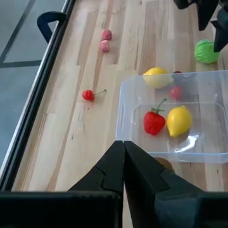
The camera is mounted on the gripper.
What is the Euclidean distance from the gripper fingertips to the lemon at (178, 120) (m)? 0.270 meters
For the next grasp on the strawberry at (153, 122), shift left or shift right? right
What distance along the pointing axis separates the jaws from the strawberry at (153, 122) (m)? 0.254 meters
